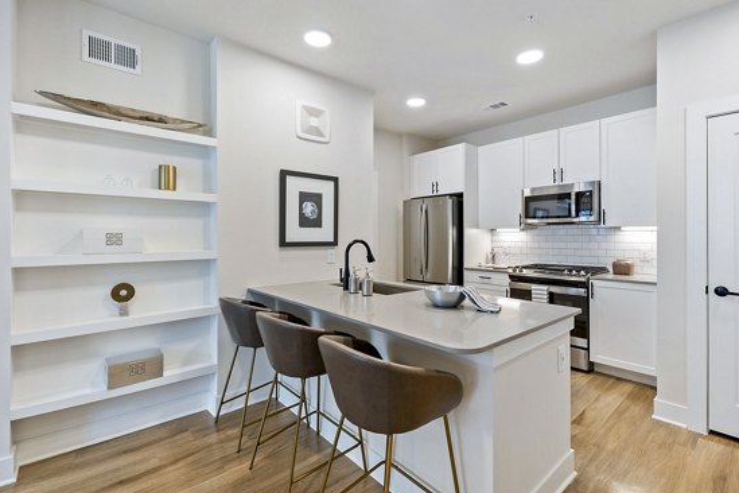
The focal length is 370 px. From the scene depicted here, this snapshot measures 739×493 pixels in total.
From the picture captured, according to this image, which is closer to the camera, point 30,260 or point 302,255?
point 30,260

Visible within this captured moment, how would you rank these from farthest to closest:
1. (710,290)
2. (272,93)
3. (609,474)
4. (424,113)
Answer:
1. (424,113)
2. (272,93)
3. (710,290)
4. (609,474)

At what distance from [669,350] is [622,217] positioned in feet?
4.58

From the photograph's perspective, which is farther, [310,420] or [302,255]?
[302,255]

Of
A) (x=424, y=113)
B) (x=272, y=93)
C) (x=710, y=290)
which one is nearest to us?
(x=710, y=290)

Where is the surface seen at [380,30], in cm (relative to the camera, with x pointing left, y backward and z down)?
(-8, -259, -154)

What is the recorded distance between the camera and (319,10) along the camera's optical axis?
7.79ft

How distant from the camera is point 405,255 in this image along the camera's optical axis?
5051 millimetres

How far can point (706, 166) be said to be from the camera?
2337 millimetres

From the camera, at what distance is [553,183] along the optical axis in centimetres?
394

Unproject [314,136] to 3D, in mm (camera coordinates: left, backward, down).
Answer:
(480, -3213, -963)

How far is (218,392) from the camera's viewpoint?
108 inches

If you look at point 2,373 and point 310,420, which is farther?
point 310,420

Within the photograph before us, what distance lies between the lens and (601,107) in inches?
153

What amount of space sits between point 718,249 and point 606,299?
112 centimetres

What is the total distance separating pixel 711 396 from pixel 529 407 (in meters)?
1.70

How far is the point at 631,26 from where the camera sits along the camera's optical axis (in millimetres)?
2476

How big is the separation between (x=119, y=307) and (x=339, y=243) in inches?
67.9

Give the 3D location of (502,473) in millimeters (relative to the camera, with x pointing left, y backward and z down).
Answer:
(-548, -1515, 928)

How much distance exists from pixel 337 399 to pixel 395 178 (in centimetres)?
400

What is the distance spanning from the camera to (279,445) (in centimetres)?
233

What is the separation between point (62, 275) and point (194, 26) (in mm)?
1868

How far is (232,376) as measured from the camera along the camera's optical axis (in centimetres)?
283
